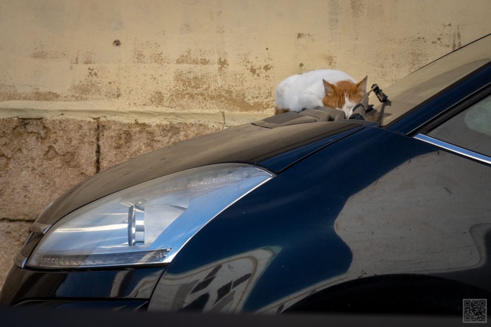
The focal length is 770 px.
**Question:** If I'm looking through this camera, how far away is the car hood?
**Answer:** 6.9 feet

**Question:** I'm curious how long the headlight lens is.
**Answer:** 2.1 feet

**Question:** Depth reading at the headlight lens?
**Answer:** 6.1 feet

